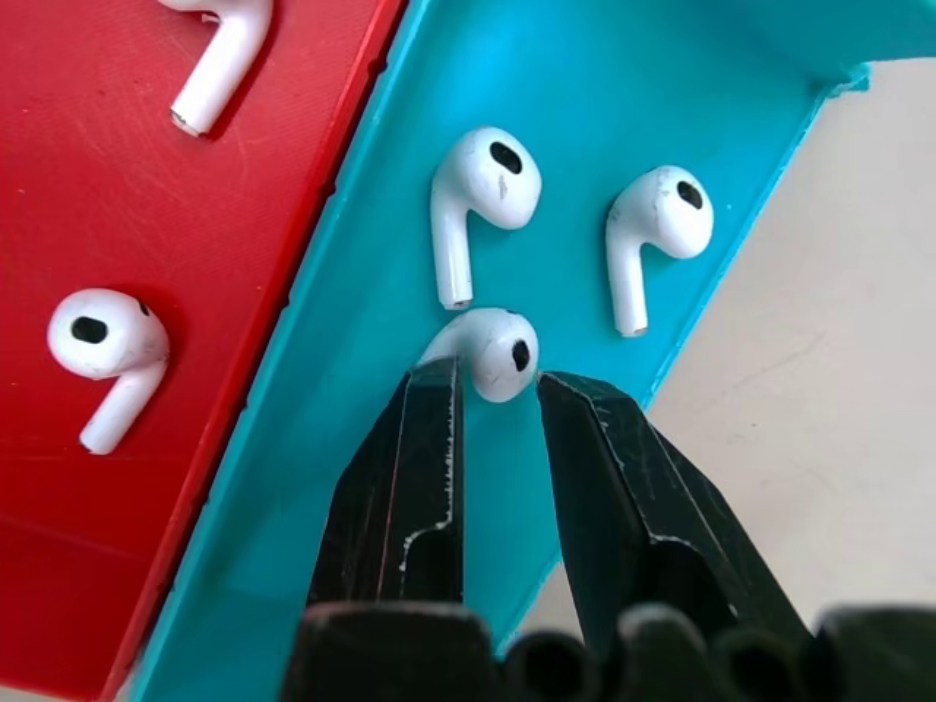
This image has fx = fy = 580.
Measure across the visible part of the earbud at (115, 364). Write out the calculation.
Real span ~ 2.5 cm
Edge pixels: (90, 288), (134, 420)
Span in pixels = sqrt((134 - 90)**2 + (420 - 288)**2) = 139 px
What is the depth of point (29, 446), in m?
0.11
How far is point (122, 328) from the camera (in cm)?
9.3
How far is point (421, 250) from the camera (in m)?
0.10
